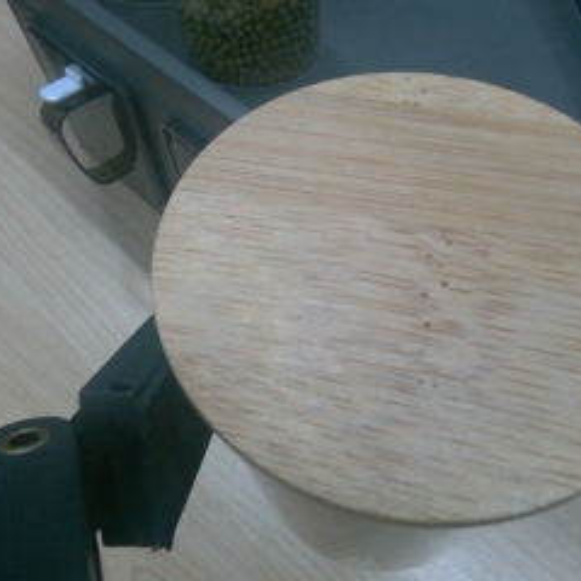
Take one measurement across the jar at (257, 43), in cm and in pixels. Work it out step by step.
Real span: about 5.2 cm
Edge pixels: (185, 43), (318, 43)
Apparent span = 318 - 185 = 133 px
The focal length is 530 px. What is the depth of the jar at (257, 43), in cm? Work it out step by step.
Depth = focal length * real span / apparent span = 530 * 5.2 / 133 = 20.7 cm
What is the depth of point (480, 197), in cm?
6.7
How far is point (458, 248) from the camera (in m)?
0.063
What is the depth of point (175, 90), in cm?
19.4
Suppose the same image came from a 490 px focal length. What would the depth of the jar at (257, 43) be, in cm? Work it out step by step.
Depth = focal length * real span / apparent span = 490 * 5.2 / 133 = 19.2 cm
